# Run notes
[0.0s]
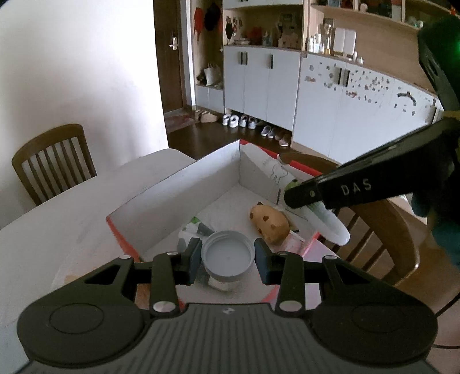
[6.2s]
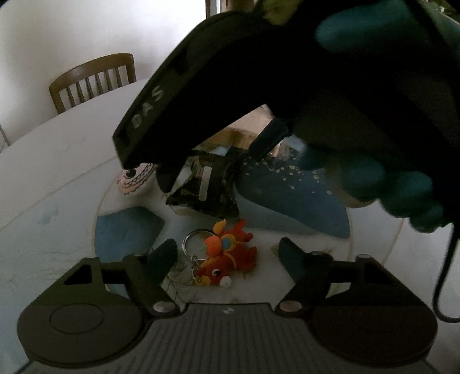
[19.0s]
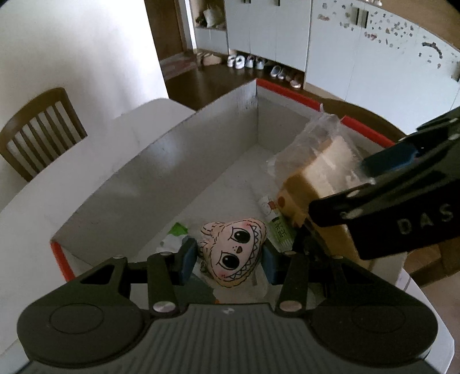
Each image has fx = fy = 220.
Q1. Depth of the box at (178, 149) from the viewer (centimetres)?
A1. about 20.1 centimeters

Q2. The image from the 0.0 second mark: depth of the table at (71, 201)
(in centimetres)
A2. about 41.9 centimeters

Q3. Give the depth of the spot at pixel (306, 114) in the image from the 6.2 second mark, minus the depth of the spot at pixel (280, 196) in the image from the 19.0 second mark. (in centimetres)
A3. -14.1 centimeters

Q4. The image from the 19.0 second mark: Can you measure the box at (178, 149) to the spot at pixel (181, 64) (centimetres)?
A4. about 250.3 centimeters

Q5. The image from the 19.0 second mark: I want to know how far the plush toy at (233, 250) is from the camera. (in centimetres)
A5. about 13.7 centimeters

